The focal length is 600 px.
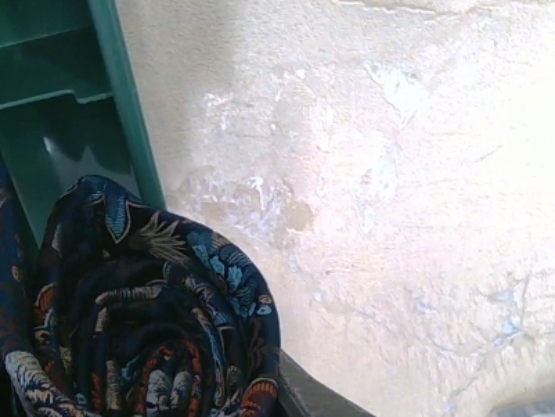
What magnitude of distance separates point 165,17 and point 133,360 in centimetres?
12.7

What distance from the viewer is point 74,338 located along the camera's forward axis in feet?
0.40

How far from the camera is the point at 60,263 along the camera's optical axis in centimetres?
12.4

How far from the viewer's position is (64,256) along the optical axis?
4.99 inches

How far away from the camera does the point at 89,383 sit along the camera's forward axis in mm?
117

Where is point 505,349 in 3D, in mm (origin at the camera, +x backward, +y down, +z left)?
(-318, 71, -112)

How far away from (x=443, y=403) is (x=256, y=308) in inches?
9.50

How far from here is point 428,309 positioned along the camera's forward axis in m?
0.29

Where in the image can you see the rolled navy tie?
(144, 324)

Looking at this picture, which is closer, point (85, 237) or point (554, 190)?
point (85, 237)

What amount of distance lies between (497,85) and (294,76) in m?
0.08

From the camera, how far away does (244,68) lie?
22.0cm

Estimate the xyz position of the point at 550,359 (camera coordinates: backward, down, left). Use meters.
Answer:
(-0.328, 0.078, -0.136)

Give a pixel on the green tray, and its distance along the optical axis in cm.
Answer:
(110, 47), 12.8 cm

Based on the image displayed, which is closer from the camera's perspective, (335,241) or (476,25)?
(476,25)

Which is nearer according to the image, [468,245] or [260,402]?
[260,402]

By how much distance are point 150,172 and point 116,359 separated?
46mm

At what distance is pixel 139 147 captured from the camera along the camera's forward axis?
0.459 ft

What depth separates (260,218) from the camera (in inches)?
9.97
